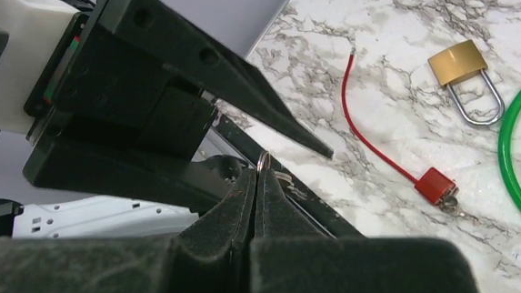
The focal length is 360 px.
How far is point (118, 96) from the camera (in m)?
0.148
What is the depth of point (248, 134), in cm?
61.9
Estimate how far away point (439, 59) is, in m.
0.457
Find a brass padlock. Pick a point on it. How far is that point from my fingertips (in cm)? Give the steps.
Where the fingertips would meet: at (259, 178), depth ≈ 14.9 cm
Brass padlock: at (460, 61), depth ≈ 44.2 cm
Forward = object depth - fingertip depth = 44.2 - 14.9 = 29.3 cm
Right of the fingertips ≈ 23.8 cm
Down from the fingertips ≈ -10.7 cm
Total distance = sqrt(forward^2 + right^2 + down^2) = sqrt(29.3^2 + 23.8^2 + (-10.7)^2) = 39.2 cm
